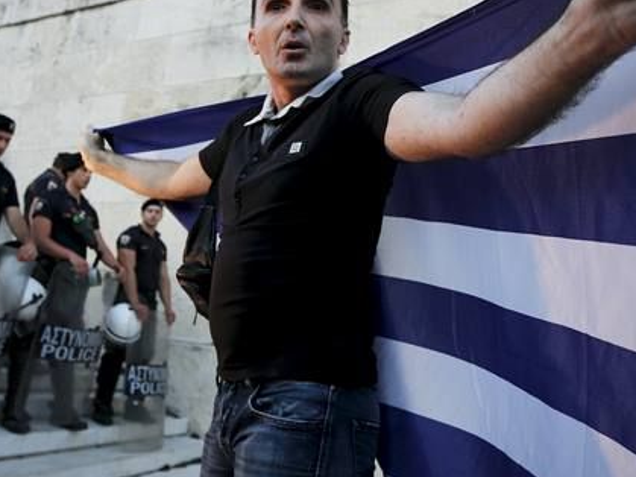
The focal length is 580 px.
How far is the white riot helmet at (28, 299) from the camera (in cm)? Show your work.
Edge pixels: (36, 279), (20, 321)
Real size ≈ 30.2 cm
Size in the image = √((36 - 20)² + (321 - 279)²) = 45 px
Depth = focal length × real size / size in the image = 580 × 30.2 / 45 = 389.2 cm
